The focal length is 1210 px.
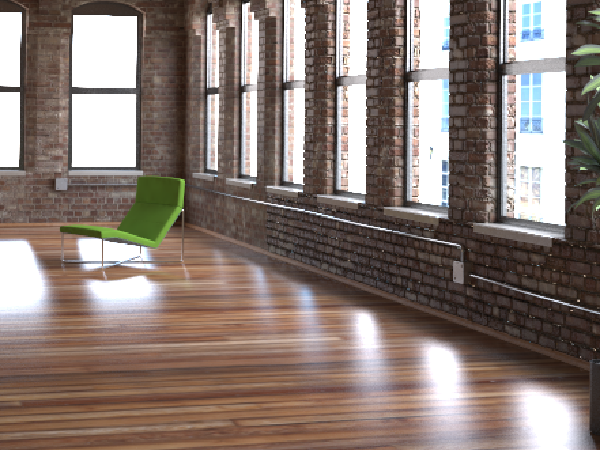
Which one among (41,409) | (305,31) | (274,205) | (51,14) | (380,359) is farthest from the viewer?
(51,14)

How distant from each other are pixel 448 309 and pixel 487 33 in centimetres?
190

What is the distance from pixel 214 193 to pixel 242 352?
23.3 feet

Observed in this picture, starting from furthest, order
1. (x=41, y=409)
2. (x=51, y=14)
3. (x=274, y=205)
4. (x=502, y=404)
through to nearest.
(x=51, y=14) > (x=274, y=205) > (x=502, y=404) > (x=41, y=409)

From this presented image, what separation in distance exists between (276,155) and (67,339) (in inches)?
203

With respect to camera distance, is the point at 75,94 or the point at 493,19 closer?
the point at 493,19

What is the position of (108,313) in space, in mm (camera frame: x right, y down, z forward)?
(-1327, 609, 8357)

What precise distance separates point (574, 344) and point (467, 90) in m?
1.95

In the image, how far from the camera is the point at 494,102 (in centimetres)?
801

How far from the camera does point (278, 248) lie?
11855mm

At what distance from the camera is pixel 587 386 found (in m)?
6.41

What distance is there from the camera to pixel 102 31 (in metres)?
15.1

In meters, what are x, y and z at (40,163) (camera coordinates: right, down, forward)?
(-3.23, -0.75, 14.82)

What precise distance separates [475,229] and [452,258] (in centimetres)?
41

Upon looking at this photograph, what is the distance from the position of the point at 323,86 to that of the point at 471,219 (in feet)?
9.95

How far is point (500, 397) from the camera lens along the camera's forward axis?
6105 millimetres

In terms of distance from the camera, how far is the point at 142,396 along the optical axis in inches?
233

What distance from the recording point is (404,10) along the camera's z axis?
30.6 ft

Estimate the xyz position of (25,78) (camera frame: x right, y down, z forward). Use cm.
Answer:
(-344, -183, 1480)

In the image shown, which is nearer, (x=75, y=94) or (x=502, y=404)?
(x=502, y=404)

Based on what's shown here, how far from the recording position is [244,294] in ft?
30.9

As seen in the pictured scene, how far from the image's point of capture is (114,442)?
5079 millimetres

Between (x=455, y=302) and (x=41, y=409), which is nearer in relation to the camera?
(x=41, y=409)
